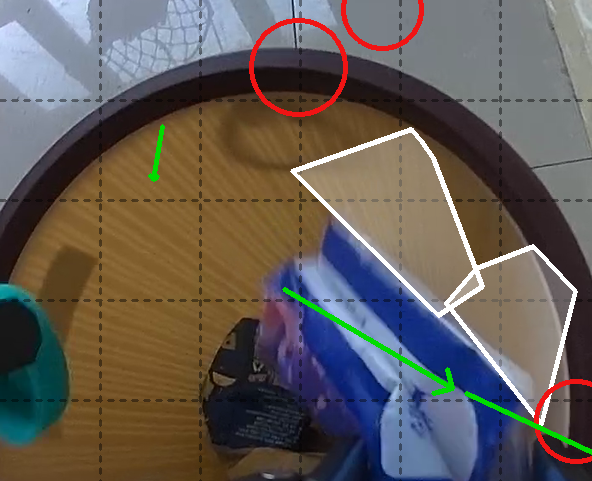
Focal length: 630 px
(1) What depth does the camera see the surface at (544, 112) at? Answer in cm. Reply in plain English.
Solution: The surface at (544, 112) sits 46.3cm from the camera.
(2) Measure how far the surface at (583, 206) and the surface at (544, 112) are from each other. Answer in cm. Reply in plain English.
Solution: The real-world distance between the surface at (583, 206) and the surface at (544, 112) is approximately 8.7cm.
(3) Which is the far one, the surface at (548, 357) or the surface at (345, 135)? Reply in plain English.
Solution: As for the surface at (548, 357) and the surface at (345, 135), the farther away is the surface at (345, 135).
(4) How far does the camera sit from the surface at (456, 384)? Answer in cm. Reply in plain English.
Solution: The camera is separated from the surface at (456, 384) by 12.3cm.
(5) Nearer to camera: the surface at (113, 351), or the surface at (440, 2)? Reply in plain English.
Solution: Between the surface at (113, 351) and the surface at (440, 2), the one that comes first in depth is the surface at (113, 351).
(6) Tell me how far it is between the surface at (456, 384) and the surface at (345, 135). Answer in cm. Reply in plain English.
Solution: The 3D distance between the surface at (456, 384) and the surface at (345, 135) comes to 14.7cm.
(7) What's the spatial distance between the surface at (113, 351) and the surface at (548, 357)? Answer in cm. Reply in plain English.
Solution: The estimated distance from the surface at (548, 357) to the surface at (113, 351) is 21.8cm.
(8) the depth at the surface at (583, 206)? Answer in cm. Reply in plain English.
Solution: Measured from the camera, the surface at (583, 206) is 42.6cm away.
